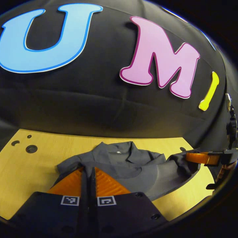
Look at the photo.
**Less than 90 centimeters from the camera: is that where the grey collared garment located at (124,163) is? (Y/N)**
Y

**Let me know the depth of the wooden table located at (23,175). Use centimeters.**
18.9 centimeters

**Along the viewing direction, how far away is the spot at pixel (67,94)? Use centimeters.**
29.5 centimeters

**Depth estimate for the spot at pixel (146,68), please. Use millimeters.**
294 millimeters

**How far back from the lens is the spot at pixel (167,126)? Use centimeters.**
54.8 centimeters

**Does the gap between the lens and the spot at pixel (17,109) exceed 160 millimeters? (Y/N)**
Y

